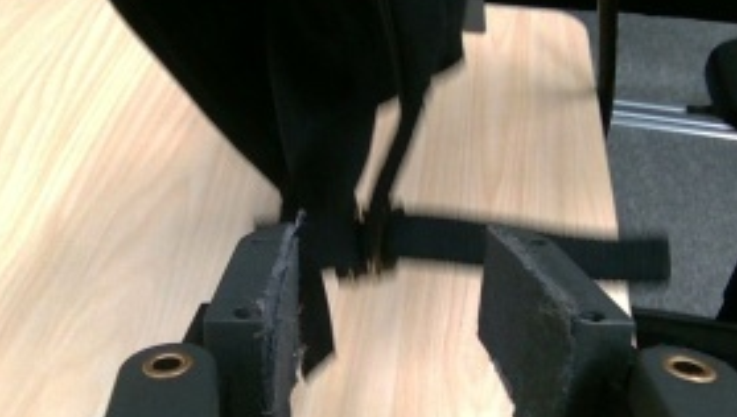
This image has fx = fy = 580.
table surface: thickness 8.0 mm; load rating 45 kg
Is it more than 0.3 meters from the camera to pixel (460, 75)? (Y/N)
Y

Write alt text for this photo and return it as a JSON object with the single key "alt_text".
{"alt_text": "Two dark gripper jaws reach toward black fabric and a black strap on a light wood-grain table, with grey carpet beyond its edge."}

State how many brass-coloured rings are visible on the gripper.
There are two brass-coloured rings on the gripper.

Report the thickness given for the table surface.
8.0 mm

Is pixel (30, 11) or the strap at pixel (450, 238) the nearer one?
the strap at pixel (450, 238)

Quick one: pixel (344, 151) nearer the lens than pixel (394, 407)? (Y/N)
Y

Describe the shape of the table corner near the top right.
Rounded

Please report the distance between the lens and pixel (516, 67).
approximately 0.401 meters

